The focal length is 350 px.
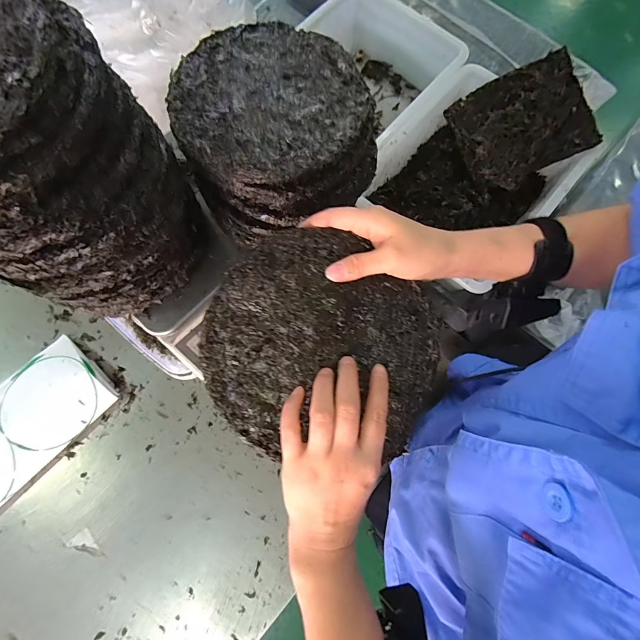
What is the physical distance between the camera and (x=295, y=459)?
0.878ft

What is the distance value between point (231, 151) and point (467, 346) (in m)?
0.582

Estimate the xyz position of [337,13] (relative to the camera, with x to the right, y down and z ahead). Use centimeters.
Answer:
(3.8, -64.4, 73.4)

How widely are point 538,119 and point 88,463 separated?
3.281 ft

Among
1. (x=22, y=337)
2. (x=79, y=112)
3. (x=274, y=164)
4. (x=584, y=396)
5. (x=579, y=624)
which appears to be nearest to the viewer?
(x=579, y=624)

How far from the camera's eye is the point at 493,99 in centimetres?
62.1

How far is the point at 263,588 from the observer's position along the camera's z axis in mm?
594

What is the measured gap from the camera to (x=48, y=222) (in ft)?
0.903

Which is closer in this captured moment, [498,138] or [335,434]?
[335,434]

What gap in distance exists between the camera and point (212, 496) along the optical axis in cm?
63.3

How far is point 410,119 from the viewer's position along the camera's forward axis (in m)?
0.609

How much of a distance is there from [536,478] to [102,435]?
71.5 cm

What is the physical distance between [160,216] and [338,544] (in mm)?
321

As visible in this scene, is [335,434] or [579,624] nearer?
[579,624]

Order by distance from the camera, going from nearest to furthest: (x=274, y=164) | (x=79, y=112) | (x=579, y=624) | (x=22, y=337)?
(x=579, y=624) < (x=79, y=112) < (x=274, y=164) < (x=22, y=337)

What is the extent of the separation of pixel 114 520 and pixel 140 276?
506 millimetres

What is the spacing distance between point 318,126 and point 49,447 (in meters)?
0.692

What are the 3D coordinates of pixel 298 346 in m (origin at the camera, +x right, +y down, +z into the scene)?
(-0.019, 0.022, 0.301)

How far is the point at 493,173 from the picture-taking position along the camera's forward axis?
611 mm

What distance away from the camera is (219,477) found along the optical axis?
64.0 cm

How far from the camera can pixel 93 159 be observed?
0.914 feet

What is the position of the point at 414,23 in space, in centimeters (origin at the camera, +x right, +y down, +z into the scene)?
(18.3, -57.5, 67.7)
